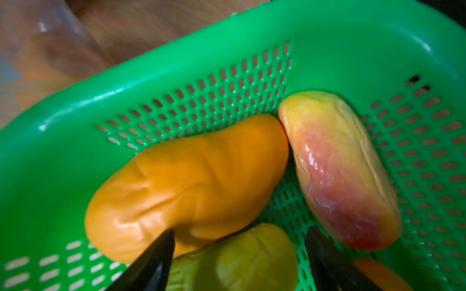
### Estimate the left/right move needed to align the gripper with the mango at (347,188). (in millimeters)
71 millimeters to the right.

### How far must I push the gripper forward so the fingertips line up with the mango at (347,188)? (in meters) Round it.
About 0.02 meters.

